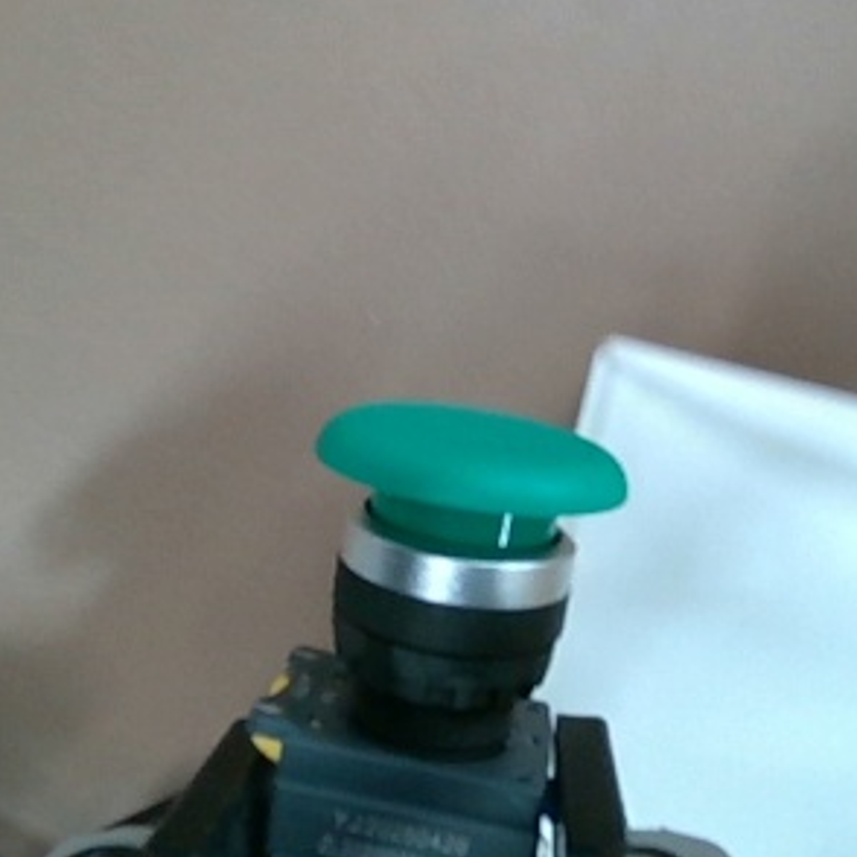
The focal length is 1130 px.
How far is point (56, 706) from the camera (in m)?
0.42
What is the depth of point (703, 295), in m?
0.35
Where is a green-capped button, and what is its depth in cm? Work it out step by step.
Pixel: (476, 485)
Edge pixels: (319, 457), (615, 506)
Size in pixels = sqrt((615 - 319)^2 + (506 - 457)^2) = 300 px
Real size: about 3.8 cm
Depth = focal length * real size / size in pixels = 1130 * 3.8 / 300 = 14.3 cm
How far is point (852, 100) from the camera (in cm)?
33.2
